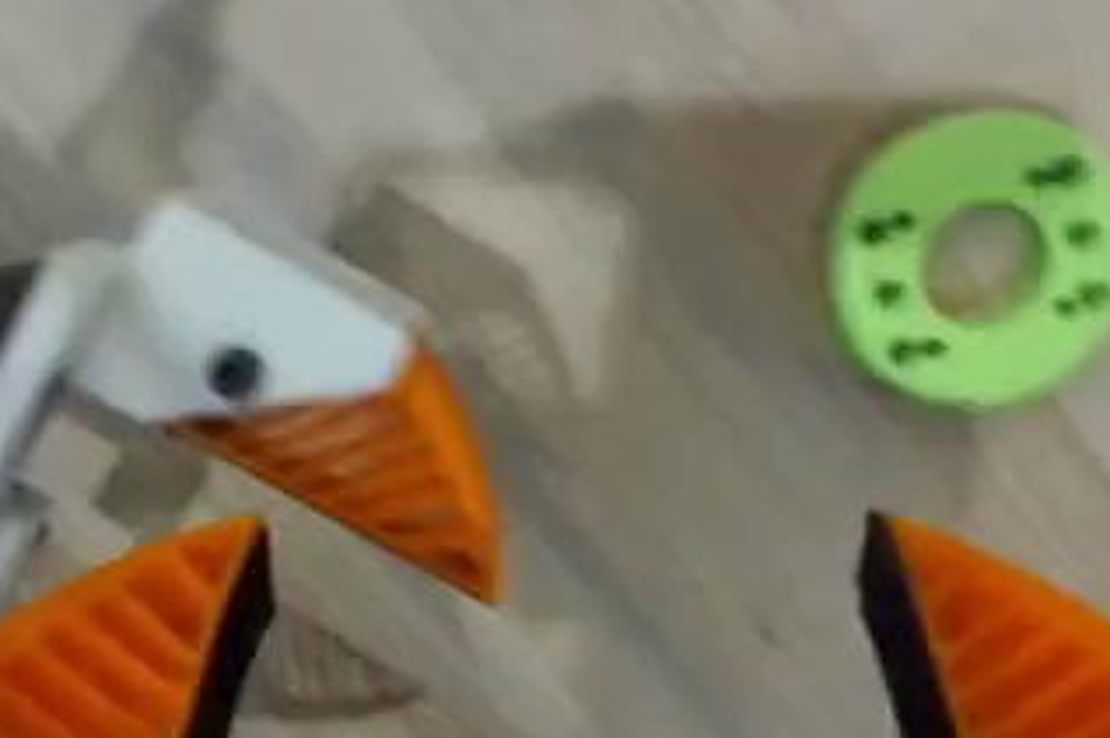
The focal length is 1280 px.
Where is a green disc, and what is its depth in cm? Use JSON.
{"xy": [1013, 159], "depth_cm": 37.3}
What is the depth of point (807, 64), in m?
0.388
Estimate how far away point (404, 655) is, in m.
0.445
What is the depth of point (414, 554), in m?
0.257
